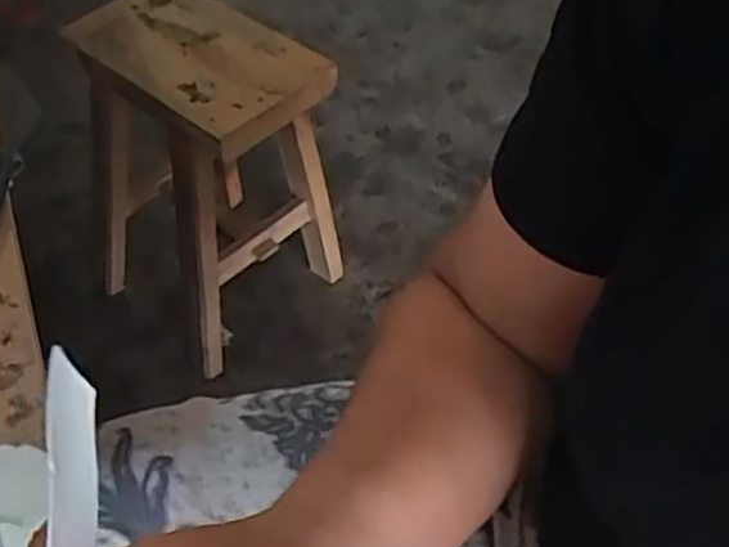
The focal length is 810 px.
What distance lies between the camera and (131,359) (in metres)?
1.163

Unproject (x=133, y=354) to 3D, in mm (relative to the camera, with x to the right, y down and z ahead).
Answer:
(-344, 121, 1167)

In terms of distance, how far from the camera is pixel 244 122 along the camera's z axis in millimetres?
880

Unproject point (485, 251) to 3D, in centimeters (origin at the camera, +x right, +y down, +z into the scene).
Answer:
(5.3, -1.0, 37.6)

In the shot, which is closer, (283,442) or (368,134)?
(283,442)

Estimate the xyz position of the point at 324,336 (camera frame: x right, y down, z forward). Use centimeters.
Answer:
(-6.2, 9.5, 122.7)

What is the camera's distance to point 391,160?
4.931ft

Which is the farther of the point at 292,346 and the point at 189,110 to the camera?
the point at 292,346

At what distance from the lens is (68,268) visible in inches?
52.02

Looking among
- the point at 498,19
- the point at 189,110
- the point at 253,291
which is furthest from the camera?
the point at 498,19

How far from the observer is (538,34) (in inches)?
70.64

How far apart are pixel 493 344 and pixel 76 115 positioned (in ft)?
4.435

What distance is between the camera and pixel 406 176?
147.7cm

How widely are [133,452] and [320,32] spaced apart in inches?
55.70

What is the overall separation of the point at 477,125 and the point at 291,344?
2.117 feet

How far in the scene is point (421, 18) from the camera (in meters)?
1.807

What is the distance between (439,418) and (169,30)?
2.640 feet

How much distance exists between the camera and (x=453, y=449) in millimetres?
322

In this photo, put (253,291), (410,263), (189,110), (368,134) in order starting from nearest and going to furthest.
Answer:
(189,110)
(253,291)
(410,263)
(368,134)

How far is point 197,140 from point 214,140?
32mm

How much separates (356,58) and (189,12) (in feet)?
2.225

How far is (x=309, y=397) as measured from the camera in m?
0.507

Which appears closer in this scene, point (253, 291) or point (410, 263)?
point (253, 291)
